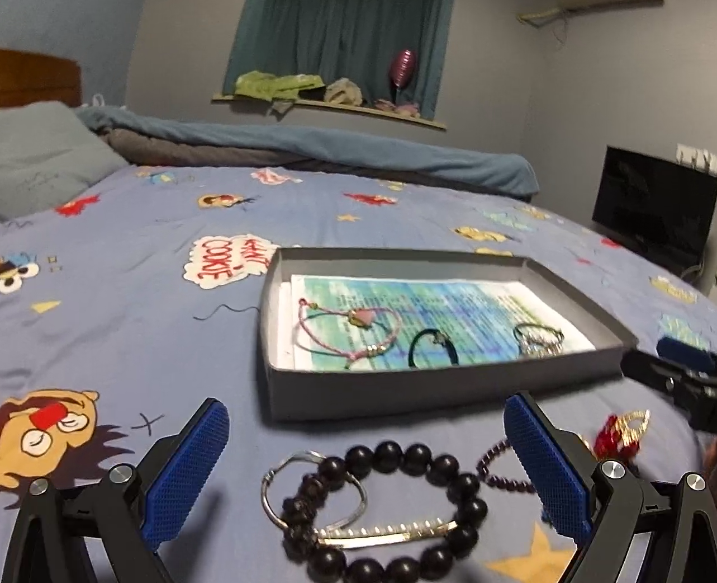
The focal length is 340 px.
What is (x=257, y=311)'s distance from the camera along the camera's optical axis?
26.9cm

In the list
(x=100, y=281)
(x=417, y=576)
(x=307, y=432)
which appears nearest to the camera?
(x=417, y=576)

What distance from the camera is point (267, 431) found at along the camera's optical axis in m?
0.17

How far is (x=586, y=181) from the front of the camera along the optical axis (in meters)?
1.73

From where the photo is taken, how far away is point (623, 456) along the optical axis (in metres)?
0.14

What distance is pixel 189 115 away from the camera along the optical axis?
6.088 ft

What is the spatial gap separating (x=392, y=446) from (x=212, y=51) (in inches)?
96.42

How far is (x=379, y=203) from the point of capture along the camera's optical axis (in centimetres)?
75.5

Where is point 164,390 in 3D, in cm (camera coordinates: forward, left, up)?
(17.7, 11.6, -5.8)

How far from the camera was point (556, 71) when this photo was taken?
1.85 metres

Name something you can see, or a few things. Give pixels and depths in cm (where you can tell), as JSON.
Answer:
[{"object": "small purple bead strand", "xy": [501, 465]}, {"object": "pink cord bracelet", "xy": [348, 325]}, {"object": "dark screen", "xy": [652, 202], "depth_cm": 113.9}, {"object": "dark bead bracelet", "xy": [395, 515]}, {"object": "silver ring hoop", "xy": [266, 499]}, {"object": "shallow grey box", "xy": [423, 392], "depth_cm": 18.1}]

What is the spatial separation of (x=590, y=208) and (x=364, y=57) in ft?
6.96

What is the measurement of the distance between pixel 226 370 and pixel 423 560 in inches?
6.25

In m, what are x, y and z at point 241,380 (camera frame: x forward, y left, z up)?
(0.198, 0.072, -0.054)

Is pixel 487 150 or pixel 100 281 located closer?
pixel 100 281

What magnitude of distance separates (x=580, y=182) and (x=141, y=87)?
9.603ft

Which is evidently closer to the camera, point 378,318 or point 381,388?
point 381,388

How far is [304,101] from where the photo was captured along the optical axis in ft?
6.52
